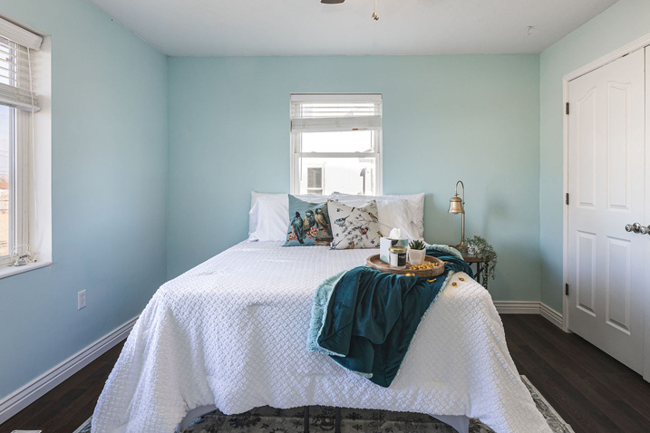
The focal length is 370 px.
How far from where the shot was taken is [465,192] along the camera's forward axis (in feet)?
11.4

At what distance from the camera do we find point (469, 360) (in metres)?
1.69

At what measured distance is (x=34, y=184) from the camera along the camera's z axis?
2346 millimetres

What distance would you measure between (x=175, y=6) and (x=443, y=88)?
2.38 m

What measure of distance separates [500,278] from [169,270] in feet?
10.5

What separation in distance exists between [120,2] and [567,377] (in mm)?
3871

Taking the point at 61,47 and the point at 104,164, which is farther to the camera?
the point at 104,164

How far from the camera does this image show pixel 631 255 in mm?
2367

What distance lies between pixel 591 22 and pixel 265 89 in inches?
110

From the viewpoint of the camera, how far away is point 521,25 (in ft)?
9.05

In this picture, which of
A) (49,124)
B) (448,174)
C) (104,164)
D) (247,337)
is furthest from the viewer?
(448,174)

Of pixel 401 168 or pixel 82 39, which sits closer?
pixel 82 39

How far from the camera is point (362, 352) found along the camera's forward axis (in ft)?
5.56

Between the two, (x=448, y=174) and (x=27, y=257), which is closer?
(x=27, y=257)

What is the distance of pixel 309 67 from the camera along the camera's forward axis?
353 centimetres

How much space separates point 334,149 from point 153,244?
1894mm

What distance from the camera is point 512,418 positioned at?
63.8 inches

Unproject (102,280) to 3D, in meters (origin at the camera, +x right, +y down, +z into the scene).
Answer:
(-1.59, 0.45, 2.84)

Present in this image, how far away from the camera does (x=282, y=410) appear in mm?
2128

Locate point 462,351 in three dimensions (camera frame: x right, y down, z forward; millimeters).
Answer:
(631, 607, 1694)

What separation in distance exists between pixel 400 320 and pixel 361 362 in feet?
0.83

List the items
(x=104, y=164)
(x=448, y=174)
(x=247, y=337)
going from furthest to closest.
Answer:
(x=448, y=174) → (x=104, y=164) → (x=247, y=337)

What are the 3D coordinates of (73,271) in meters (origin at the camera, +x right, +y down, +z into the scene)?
(-1.62, 0.34, 2.55)
